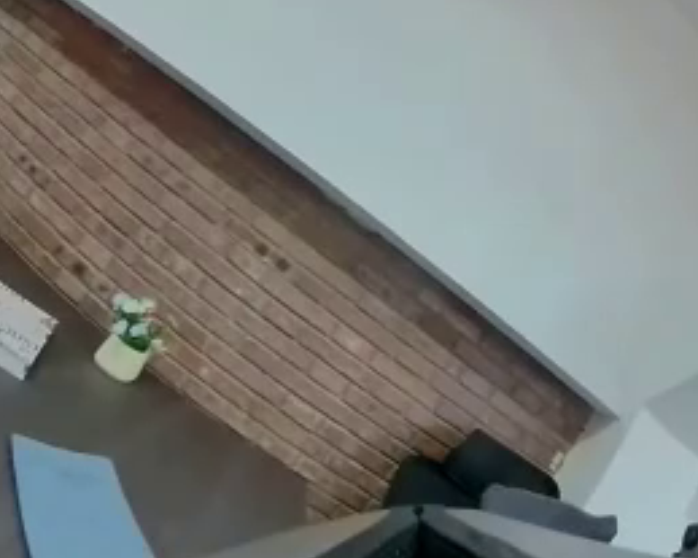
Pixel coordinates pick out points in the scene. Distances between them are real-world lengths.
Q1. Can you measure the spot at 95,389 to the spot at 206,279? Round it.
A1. That's roughly 43 centimetres.

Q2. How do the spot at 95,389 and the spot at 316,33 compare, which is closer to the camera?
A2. The spot at 95,389, by the look of it.

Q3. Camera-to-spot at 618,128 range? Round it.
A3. I'd estimate 113 centimetres.

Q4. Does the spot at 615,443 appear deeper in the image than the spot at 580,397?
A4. no

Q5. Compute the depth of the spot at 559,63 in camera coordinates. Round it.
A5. 114 centimetres, roughly.

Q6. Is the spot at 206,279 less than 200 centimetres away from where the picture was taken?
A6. yes

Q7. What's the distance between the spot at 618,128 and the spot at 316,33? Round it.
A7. Best guess: 99 centimetres.

